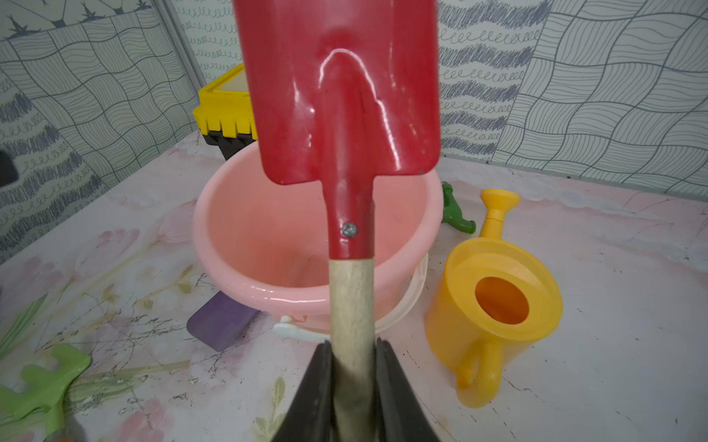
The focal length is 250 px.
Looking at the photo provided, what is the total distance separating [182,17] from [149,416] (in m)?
0.775

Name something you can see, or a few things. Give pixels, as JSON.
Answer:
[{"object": "yellow watering can", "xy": [493, 306]}]

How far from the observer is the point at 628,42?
0.365m

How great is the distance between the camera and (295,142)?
0.089m

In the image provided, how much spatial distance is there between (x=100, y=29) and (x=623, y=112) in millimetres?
1011

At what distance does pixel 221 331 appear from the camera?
1.030ft

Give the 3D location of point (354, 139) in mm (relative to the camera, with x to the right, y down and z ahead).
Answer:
(1, -25, 86)

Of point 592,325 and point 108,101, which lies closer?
point 592,325

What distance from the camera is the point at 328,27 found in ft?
0.260

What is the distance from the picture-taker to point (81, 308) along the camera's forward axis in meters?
0.362

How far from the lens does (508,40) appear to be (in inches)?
16.21

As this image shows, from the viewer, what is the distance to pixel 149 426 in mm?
266

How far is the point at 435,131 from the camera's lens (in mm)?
90

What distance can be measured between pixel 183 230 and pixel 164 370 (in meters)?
0.226

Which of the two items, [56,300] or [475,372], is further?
[56,300]

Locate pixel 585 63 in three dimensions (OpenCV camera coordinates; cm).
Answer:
(37.7, -22.8, 39.6)

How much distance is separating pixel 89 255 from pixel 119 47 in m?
0.439

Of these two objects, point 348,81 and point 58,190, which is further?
point 58,190
